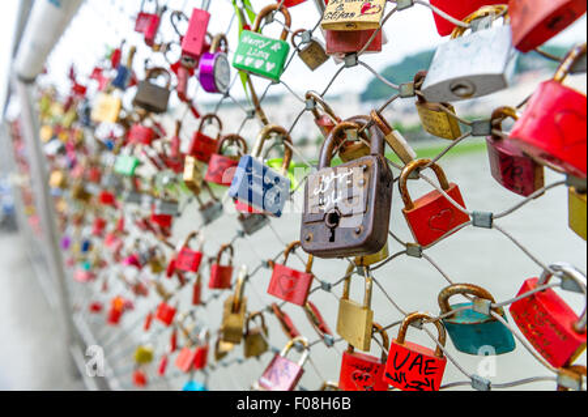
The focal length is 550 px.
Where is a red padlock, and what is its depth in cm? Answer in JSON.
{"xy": [512, 160], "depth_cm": 34.2}
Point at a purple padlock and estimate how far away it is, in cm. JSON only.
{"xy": [216, 67], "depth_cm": 54.4}
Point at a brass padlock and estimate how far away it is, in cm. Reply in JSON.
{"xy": [356, 314], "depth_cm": 43.9}
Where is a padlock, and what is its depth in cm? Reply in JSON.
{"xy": [348, 201], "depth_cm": 36.5}
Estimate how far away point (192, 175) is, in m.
0.595
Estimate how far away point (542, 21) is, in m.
0.295
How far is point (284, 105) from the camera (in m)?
0.586
